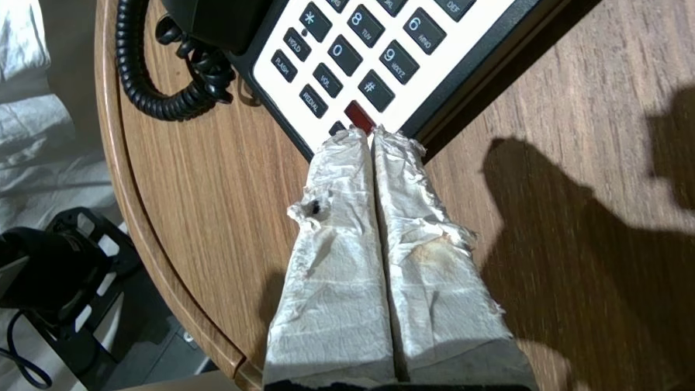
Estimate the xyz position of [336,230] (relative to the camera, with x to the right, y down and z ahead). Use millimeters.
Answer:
(-2, 7, 93)

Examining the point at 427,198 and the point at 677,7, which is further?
the point at 677,7

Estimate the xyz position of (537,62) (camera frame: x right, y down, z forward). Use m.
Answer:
(0.075, -0.053, 0.199)

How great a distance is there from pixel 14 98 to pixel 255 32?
0.409 m

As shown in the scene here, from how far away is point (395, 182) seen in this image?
0.340 ft

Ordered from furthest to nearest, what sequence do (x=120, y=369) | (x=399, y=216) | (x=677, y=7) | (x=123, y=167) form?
(x=120, y=369)
(x=123, y=167)
(x=677, y=7)
(x=399, y=216)

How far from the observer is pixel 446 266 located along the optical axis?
0.088 meters

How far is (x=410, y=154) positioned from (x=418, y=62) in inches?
3.23

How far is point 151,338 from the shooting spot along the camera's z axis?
0.526m

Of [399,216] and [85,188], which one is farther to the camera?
[85,188]

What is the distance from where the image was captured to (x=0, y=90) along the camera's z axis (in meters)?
0.478

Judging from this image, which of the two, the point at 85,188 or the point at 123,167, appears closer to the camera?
the point at 123,167

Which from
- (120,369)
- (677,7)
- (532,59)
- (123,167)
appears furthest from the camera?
(120,369)

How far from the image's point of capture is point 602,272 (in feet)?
0.653

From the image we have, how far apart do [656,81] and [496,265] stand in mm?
94

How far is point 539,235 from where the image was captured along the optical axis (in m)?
0.210

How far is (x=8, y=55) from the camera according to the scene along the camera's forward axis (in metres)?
0.457

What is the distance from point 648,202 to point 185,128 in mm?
254

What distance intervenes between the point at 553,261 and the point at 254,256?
16.8cm

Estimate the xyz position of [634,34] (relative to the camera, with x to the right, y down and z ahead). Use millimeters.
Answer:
(103, -58, 180)

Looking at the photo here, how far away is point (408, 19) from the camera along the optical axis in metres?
0.178

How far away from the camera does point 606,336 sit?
20.2cm

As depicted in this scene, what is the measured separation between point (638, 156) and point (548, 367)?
0.094 meters
